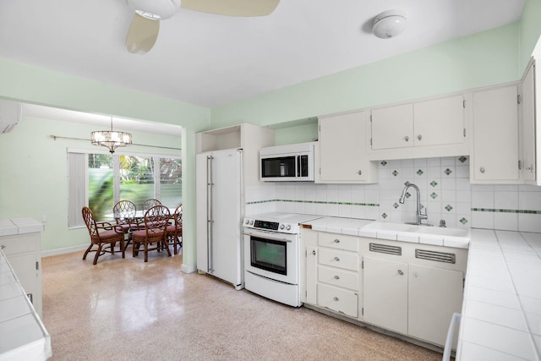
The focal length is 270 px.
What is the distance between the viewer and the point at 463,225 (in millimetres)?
2309

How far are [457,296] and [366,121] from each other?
160 centimetres

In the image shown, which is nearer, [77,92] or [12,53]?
[12,53]

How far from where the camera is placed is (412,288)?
207cm

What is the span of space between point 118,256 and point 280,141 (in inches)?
142

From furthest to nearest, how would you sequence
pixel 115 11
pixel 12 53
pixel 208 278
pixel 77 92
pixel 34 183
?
1. pixel 34 183
2. pixel 208 278
3. pixel 77 92
4. pixel 12 53
5. pixel 115 11

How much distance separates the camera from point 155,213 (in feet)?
18.7

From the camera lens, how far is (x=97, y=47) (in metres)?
2.27

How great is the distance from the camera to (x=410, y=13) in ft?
6.12

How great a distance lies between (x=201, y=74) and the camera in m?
2.88

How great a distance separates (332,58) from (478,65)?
1.16 meters

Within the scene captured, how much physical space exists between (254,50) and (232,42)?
0.72 ft

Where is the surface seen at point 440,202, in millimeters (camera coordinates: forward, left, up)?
(2418, -1548, -200)

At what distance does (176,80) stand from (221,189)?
1393 mm

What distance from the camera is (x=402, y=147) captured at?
235 centimetres

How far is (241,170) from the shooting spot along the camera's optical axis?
329 centimetres

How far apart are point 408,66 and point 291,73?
113cm

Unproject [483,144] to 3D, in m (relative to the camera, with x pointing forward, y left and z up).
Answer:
(2.00, -1.61, 0.27)

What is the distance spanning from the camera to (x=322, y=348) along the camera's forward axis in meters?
2.11

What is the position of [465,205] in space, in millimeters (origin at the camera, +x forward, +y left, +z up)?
(2307, -1689, -220)

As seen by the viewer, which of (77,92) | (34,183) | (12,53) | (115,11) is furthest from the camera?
(34,183)

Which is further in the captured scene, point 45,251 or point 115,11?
point 45,251
